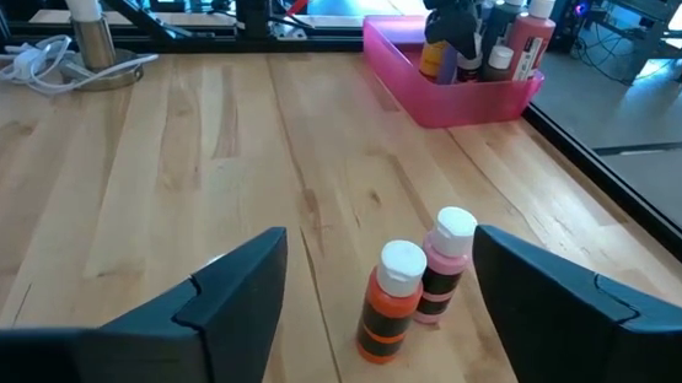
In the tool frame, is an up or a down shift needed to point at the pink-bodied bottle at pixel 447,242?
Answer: For pointing at the pink-bodied bottle at pixel 447,242, the required vertical shift in the end effector's frame is down.
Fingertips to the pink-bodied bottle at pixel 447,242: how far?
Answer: The pink-bodied bottle at pixel 447,242 is located 15.7 cm from the end effector's fingertips.
